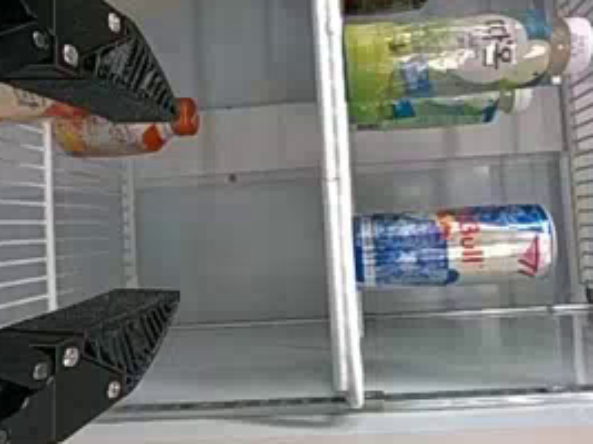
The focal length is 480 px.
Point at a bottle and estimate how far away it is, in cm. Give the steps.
Pixel: (491, 52)
Endpoints: (467, 18), (473, 91)
Size in the image = √((473 − 467)² + (91 − 18)²) = 73 px
Actual size ≈ 5.0 cm
Depth = focal length × actual size ÷ size in the image = 480 × 5.0 ÷ 73 = 32.9 cm
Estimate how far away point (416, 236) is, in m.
0.313
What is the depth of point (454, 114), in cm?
45.8
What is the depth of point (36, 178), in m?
0.454
